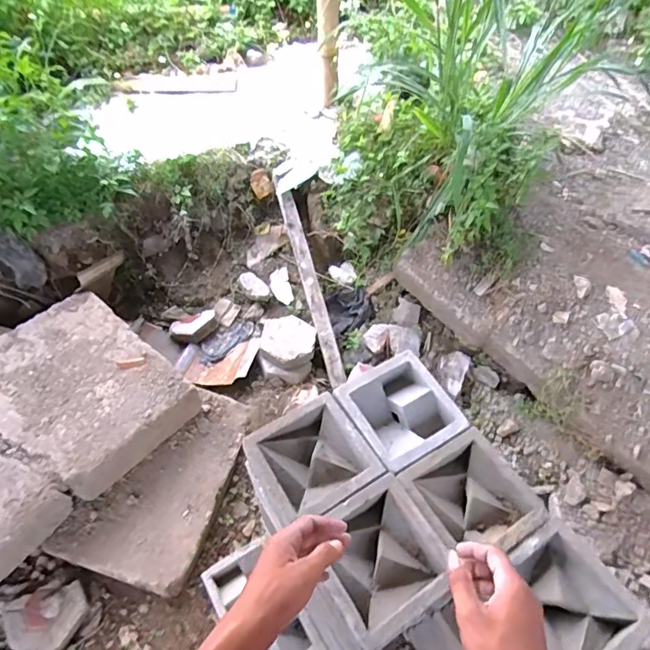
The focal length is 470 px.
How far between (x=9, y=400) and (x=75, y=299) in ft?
1.326

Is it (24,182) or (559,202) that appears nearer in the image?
(24,182)

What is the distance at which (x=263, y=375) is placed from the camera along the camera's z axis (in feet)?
5.633

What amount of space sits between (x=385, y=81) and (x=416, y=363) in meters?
1.363

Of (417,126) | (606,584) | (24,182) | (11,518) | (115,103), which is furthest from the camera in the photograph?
(115,103)

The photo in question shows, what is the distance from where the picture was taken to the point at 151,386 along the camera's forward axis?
1432 millimetres

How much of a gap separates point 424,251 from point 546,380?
0.587 m

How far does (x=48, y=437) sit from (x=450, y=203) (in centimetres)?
146.3

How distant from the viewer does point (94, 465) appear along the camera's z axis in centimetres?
127.7

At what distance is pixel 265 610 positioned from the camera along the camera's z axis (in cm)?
41.5

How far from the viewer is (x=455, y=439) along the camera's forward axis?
35.69 inches

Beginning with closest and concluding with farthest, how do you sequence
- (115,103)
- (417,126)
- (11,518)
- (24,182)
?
1. (11,518)
2. (24,182)
3. (417,126)
4. (115,103)

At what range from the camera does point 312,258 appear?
1923mm

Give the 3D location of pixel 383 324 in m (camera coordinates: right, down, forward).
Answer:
(0.231, -0.004, 1.839)

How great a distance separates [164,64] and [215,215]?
38.86 inches

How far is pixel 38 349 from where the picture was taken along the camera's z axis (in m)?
1.466

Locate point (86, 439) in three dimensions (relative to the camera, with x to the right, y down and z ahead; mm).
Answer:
(-671, 321, 1320)

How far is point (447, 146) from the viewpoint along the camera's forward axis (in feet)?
5.580

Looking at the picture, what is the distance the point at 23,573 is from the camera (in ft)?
4.311

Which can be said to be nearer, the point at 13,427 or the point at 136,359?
the point at 13,427

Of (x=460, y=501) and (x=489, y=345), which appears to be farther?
(x=489, y=345)

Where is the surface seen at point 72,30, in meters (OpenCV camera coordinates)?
(-1.201, -1.397, 2.229)

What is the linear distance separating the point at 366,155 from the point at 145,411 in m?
1.254
